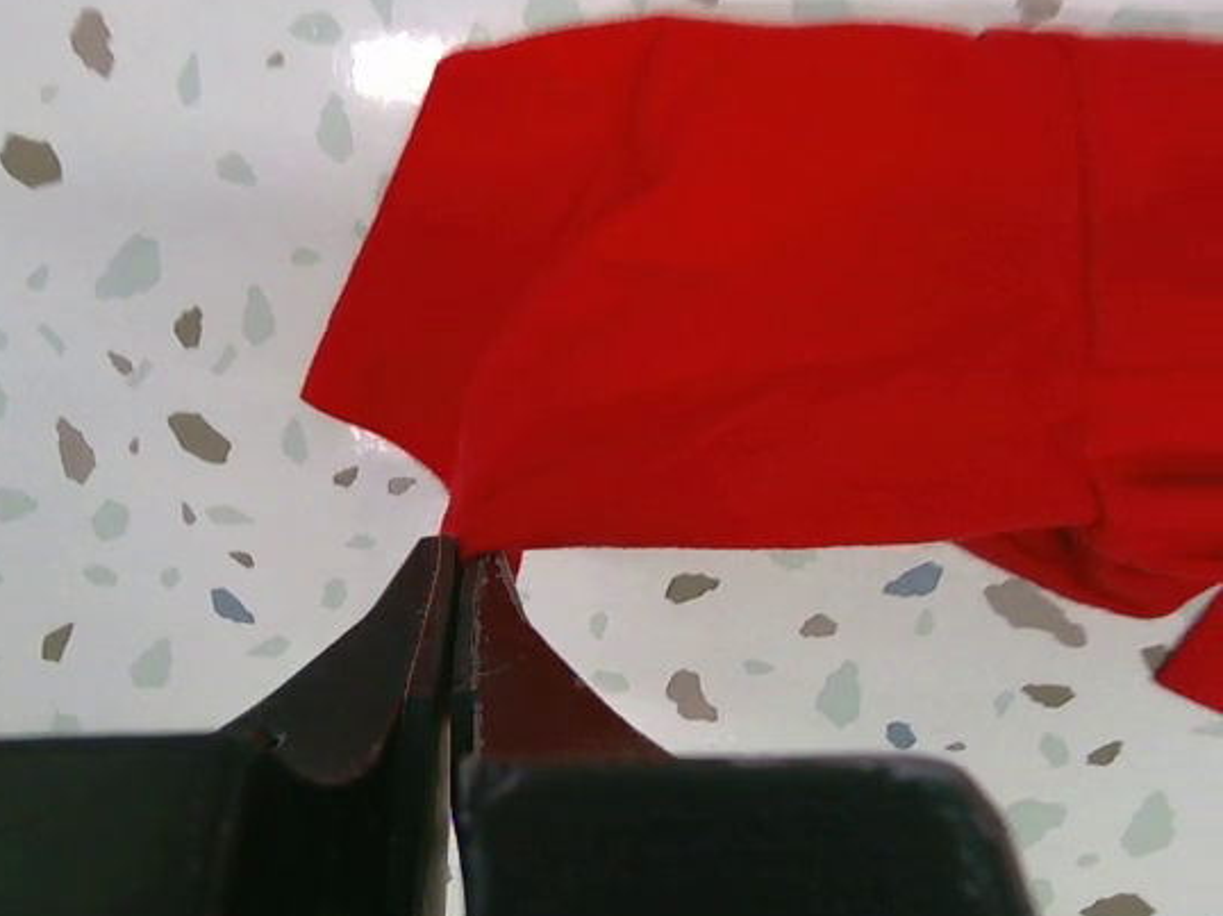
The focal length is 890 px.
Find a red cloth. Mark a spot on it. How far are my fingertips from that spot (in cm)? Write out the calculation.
Where the fingertips would meet: pixel (461, 558), depth ~ 14.8 cm
Red cloth: pixel (705, 285), depth ~ 21.9 cm
Forward = object depth - fingertip depth = 21.9 - 14.8 = 7.1 cm
Right of the fingertips ~ 5.7 cm
Down from the fingertips ~ -5.6 cm
Straight-line distance = sqrt(forward**2 + right**2 + down**2) = sqrt(7.1**2 + 5.7**2 + (-5.6)**2) = 10.7 cm
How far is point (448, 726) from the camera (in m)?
0.080
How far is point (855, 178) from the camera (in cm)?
21.3
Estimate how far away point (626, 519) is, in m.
0.226
